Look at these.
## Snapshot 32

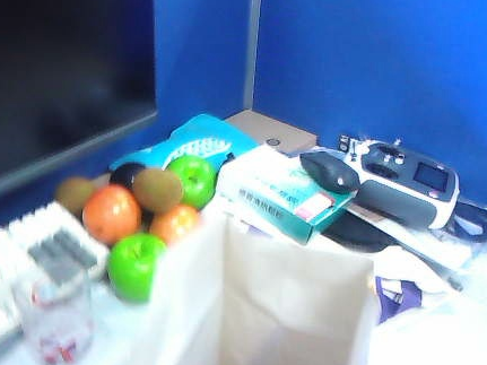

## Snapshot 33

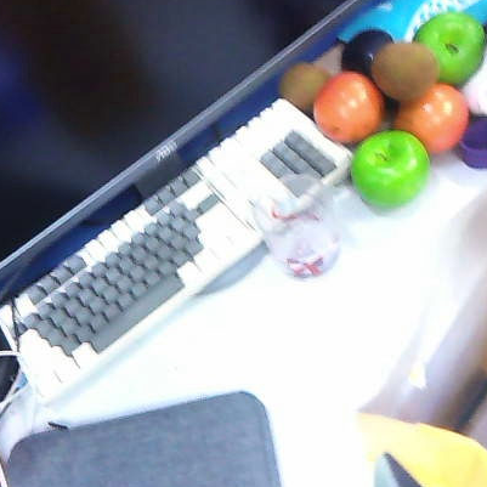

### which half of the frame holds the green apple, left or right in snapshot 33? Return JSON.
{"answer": "right"}

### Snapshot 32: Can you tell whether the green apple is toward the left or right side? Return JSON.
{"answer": "left"}

